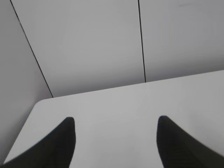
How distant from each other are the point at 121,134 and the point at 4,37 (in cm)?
42.5

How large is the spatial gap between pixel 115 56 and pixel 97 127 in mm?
267

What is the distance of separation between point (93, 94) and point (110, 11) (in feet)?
0.890

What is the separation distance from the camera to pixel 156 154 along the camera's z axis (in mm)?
354

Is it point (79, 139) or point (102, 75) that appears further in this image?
point (102, 75)

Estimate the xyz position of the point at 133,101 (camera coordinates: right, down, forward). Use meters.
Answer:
(0.064, 0.068, 0.507)

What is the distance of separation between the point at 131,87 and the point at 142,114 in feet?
0.425

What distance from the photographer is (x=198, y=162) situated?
69 mm

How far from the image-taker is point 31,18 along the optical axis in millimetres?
539

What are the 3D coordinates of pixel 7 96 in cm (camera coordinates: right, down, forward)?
(-30.7, 5.3, 50.9)

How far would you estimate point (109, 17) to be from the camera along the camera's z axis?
1.781 ft

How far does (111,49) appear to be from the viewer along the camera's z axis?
60.0 cm

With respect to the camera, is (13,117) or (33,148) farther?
(13,117)

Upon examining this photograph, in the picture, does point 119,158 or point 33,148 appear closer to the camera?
point 33,148

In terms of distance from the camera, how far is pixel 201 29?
57.2 cm

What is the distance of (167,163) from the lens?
0.101 meters

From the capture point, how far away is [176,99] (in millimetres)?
480
